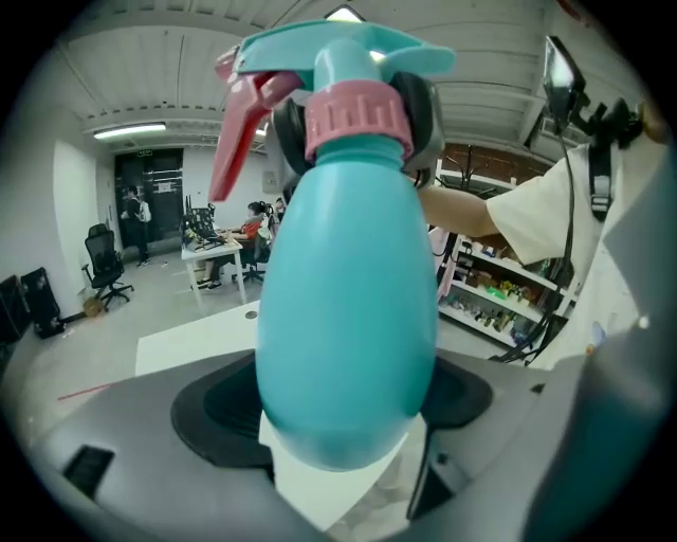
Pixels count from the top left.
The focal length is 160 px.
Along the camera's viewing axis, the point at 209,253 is 129.3 cm out.
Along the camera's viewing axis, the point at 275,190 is 456.4 cm out.
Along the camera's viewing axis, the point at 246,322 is 60.9 cm out.
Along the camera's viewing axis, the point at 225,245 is 150.3 cm out.
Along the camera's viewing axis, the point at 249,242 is 191.9 cm out.
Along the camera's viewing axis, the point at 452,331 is 180.1 cm out.
